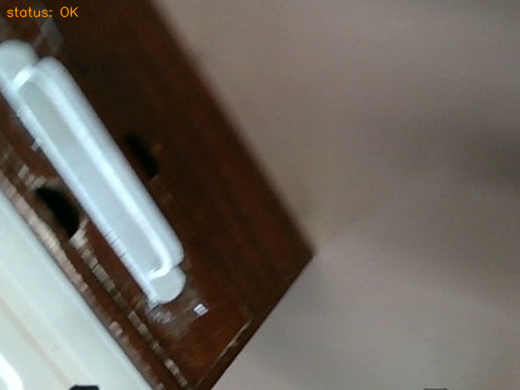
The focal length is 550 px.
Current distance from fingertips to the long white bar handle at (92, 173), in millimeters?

258 mm

